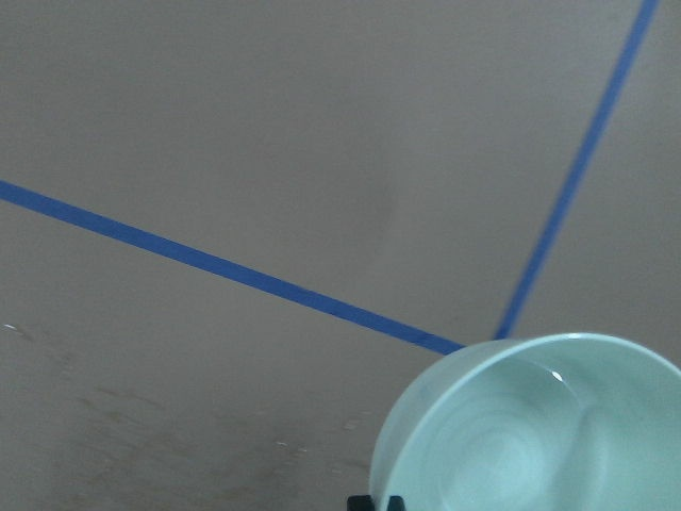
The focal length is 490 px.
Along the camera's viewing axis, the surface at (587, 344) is 7.2 inches out.
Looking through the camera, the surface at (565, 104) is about 12.9 inches away.
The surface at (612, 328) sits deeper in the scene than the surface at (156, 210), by 2.1 inches.
